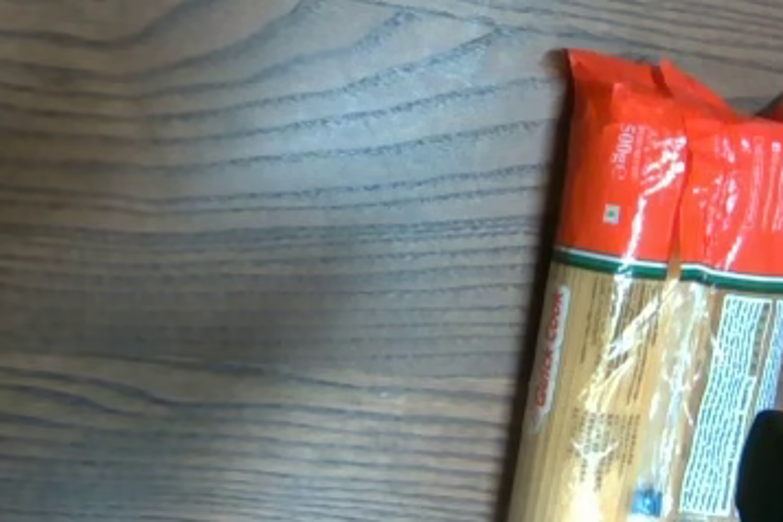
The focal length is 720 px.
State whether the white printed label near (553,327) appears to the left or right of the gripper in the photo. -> Right
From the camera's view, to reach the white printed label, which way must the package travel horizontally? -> Left
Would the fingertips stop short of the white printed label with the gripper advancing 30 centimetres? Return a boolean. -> False
